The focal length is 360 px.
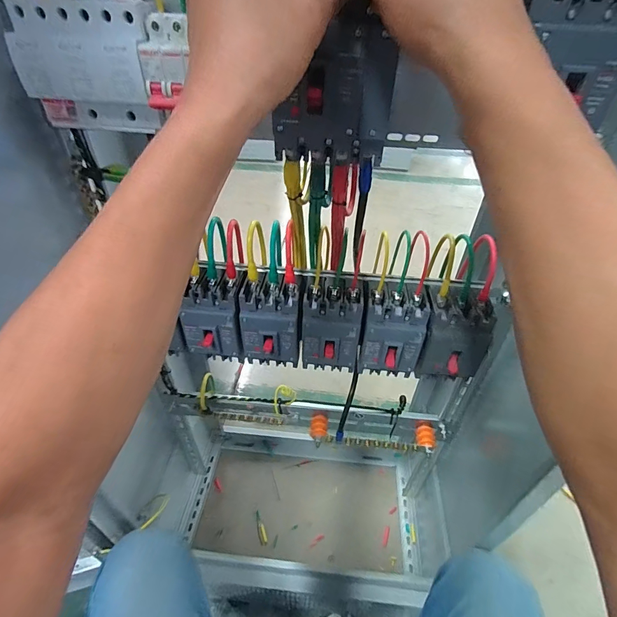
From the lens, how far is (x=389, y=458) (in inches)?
42.35

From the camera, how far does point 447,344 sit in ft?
1.497

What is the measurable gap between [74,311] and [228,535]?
3.106 feet

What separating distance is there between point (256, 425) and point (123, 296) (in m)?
1.042

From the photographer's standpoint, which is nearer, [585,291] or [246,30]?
[585,291]

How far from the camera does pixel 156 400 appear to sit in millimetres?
710

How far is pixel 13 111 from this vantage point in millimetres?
370

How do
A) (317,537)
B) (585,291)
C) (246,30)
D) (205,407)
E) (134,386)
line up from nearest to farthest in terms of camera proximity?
1. (585,291)
2. (246,30)
3. (134,386)
4. (205,407)
5. (317,537)

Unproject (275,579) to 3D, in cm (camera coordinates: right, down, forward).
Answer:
(-6.4, 52.0, 70.3)

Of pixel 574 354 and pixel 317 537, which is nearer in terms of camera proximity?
pixel 574 354

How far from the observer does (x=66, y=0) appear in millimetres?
290

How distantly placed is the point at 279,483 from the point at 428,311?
0.779 m

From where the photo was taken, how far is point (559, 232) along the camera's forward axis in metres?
0.164

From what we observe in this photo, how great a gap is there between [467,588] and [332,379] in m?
0.783

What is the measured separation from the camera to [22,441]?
180 mm

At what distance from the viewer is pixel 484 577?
46.5cm

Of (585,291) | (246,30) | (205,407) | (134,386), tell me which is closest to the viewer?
(585,291)

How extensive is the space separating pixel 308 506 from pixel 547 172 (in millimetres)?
1008

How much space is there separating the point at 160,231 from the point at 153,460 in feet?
2.249

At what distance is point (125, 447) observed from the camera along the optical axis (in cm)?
65.1

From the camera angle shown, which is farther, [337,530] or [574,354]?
[337,530]

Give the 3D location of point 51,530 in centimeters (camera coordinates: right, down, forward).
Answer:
(-13.9, 12.0, 19.8)

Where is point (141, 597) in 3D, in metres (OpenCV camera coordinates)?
(-0.216, 0.375, 0.475)
